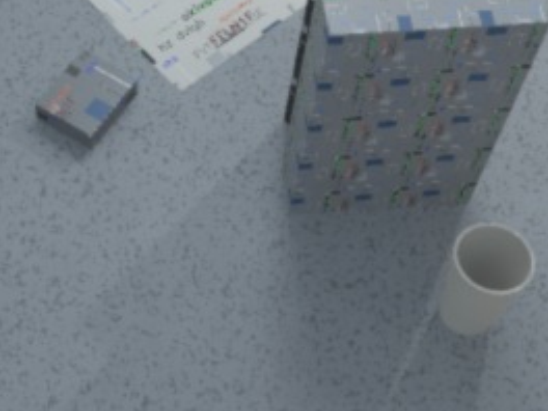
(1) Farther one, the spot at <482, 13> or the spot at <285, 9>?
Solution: the spot at <285, 9>
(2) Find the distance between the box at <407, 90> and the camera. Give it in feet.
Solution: 3.8 feet
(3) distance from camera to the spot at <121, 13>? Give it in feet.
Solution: 4.7 feet
